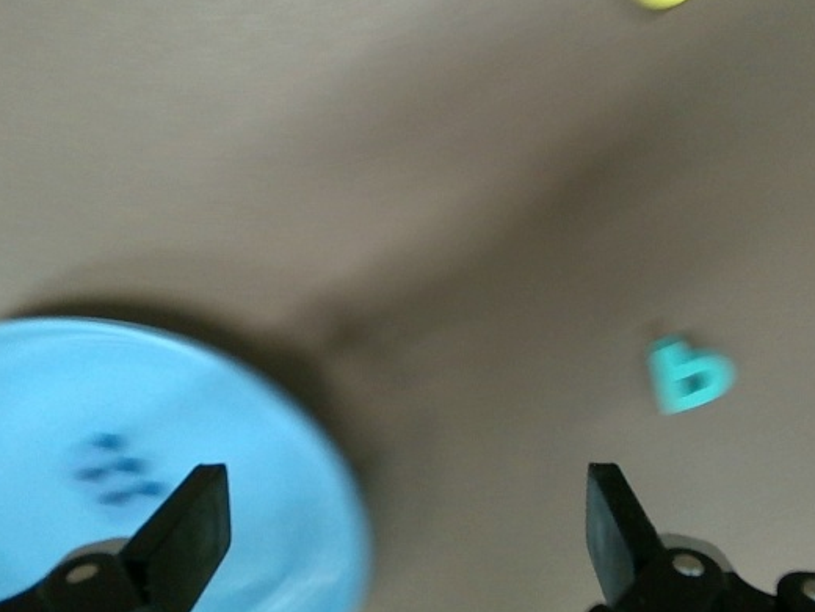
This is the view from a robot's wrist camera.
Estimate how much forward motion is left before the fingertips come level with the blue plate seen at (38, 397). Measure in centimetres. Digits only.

6.8

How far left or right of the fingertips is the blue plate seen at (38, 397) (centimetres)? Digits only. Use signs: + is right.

-14.8

